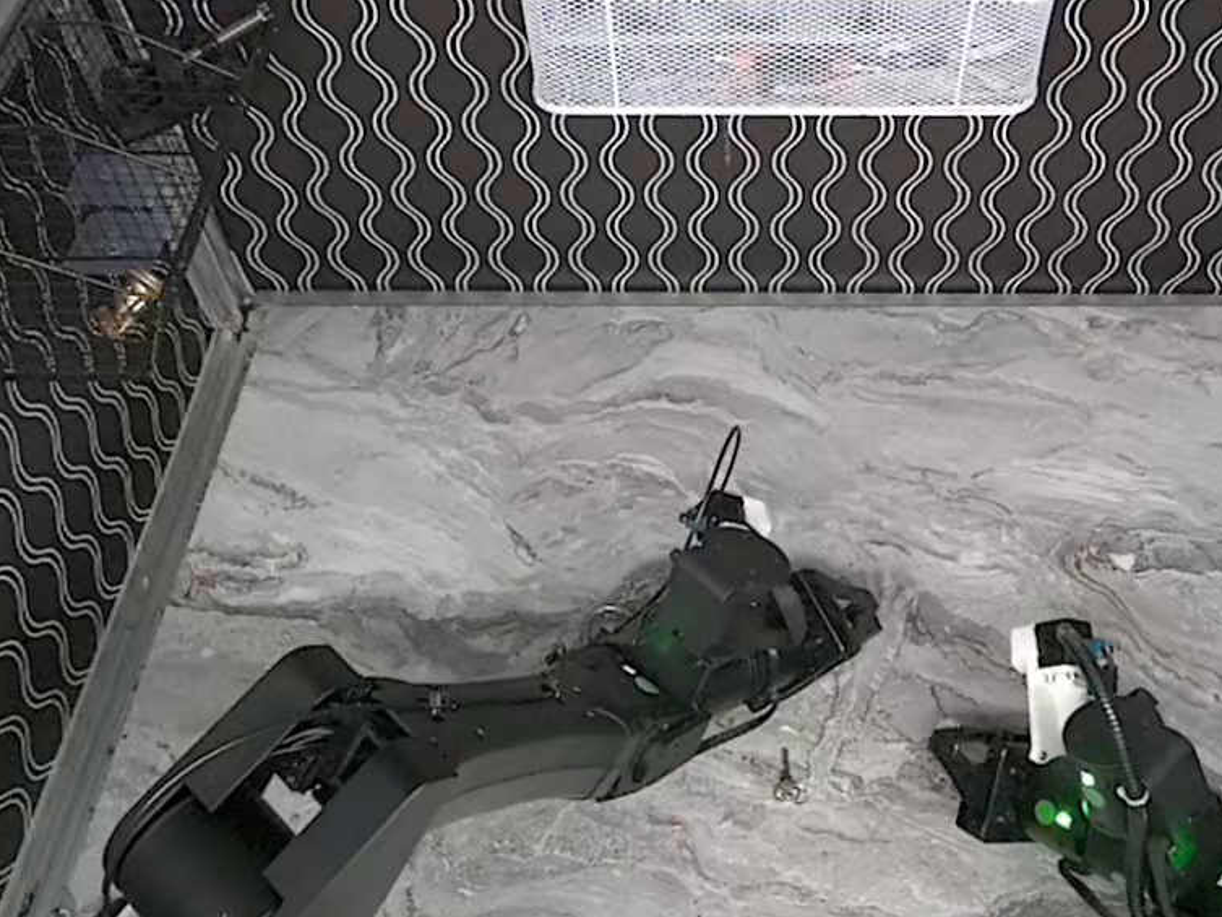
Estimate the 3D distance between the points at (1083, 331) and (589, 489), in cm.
51.4
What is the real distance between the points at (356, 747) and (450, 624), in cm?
48.6
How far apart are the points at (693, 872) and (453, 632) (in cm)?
28.2
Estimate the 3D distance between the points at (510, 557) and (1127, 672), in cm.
51.9
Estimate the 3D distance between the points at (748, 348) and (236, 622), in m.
0.523
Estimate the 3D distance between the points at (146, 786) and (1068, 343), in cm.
89.5
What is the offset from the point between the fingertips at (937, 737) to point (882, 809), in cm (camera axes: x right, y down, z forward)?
-3.5, 6.3, 3.7
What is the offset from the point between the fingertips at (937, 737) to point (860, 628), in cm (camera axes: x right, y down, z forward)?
-5.6, -8.1, -2.0
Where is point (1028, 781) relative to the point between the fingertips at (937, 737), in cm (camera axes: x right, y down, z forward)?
4.2, 0.3, -9.9
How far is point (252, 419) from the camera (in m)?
1.139
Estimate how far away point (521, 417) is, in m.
1.140
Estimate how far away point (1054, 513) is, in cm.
107.1
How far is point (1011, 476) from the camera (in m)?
1.101
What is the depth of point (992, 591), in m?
1.024
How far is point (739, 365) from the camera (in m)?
1.177
